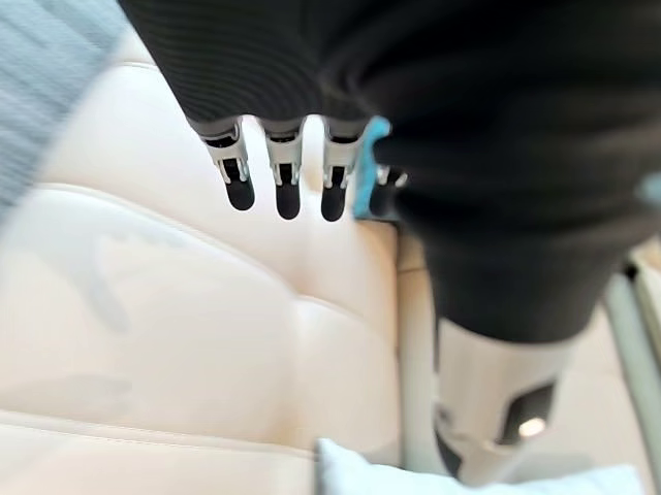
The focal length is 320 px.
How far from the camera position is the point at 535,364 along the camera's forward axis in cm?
6.9

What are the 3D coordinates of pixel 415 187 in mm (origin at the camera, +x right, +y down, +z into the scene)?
(16, -16, 66)

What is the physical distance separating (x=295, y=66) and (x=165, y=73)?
0.115 feet

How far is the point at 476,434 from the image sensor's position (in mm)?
79

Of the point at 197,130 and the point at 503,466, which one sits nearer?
the point at 503,466

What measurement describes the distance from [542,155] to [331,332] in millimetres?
462

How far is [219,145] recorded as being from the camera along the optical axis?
0.13m

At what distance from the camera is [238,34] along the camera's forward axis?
0.208ft

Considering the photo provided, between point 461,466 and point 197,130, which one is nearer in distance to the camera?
point 461,466

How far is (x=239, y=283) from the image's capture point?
0.38m

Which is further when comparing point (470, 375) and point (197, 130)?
point (197, 130)

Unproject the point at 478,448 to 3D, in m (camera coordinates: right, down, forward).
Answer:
(0.035, 0.045, 0.080)

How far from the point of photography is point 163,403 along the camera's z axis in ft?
0.88

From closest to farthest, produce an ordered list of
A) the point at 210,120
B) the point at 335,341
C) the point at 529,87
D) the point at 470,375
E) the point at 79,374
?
the point at 529,87
the point at 470,375
the point at 210,120
the point at 79,374
the point at 335,341

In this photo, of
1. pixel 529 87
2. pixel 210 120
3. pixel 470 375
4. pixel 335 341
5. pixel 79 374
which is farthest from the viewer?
pixel 335 341

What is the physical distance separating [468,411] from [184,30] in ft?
0.34

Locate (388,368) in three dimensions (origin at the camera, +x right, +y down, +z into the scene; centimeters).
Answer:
(9.3, 18.8, 58.9)

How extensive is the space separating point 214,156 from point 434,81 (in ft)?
0.36

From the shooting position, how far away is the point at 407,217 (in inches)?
2.82

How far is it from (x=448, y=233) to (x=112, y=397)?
280 mm

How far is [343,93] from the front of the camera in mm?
67

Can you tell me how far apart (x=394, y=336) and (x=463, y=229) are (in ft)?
1.96

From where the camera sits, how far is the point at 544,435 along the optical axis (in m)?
0.54
